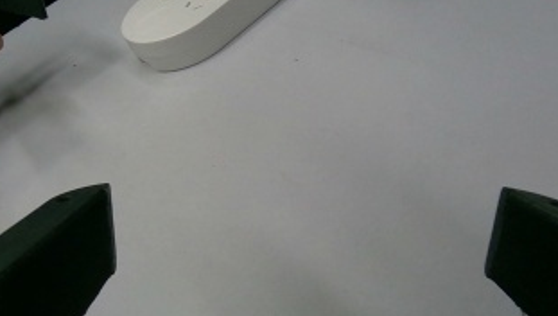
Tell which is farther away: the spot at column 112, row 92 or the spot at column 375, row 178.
spot at column 112, row 92
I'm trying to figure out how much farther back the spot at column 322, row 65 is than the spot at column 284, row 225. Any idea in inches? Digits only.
2.7
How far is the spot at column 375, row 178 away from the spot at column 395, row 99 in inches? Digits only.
2.2
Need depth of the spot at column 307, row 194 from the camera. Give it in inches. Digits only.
8.0
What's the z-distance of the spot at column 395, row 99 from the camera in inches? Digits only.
8.9
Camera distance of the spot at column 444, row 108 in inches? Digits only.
8.4
